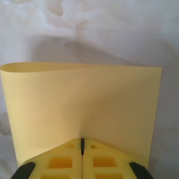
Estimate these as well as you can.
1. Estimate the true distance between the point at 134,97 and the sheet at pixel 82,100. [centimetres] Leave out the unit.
2.6
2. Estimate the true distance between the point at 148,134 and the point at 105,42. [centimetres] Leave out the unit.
5.1
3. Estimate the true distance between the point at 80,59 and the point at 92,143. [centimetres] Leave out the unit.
4.9
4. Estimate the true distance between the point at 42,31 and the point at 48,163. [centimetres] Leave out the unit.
7.9
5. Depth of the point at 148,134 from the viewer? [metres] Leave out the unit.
0.073
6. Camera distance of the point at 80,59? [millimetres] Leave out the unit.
86
